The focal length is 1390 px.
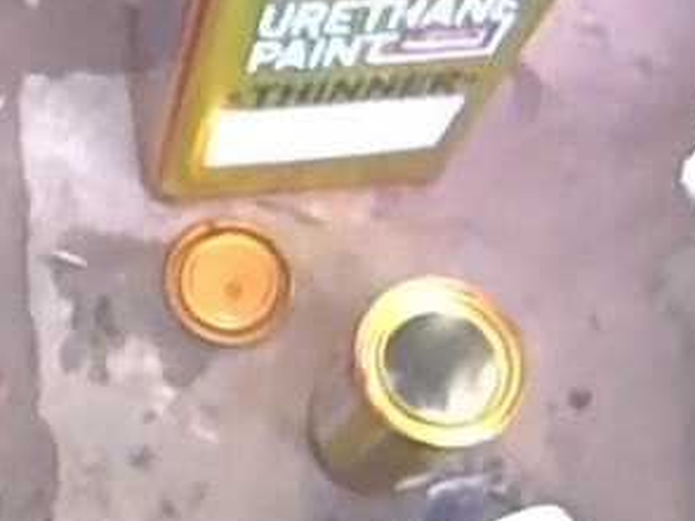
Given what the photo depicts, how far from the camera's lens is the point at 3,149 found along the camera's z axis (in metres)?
0.739

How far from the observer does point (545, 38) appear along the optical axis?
2.686 ft

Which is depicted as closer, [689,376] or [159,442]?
[159,442]

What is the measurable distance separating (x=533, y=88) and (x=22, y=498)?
14.09 inches

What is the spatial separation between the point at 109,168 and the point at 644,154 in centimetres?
29.2

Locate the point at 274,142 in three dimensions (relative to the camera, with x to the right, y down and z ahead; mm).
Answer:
(-37, -58, 698)

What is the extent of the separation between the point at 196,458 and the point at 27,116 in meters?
0.210

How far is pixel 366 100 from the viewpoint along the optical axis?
687 millimetres

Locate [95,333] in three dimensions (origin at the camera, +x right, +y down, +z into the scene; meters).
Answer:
(-0.129, 0.037, 0.708)

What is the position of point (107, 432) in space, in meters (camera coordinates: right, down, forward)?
(-0.120, 0.087, 0.692)

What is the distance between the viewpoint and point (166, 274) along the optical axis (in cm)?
71.9

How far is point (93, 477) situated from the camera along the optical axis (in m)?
0.682

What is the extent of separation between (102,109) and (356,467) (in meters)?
0.236

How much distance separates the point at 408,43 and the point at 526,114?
18.0 cm

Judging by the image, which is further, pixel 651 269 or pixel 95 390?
pixel 651 269

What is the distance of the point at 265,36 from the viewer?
604 millimetres

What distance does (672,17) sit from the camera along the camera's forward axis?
0.838 m

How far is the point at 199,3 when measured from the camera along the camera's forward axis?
581 millimetres

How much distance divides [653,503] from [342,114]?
0.252m

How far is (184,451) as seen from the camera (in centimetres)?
69.3
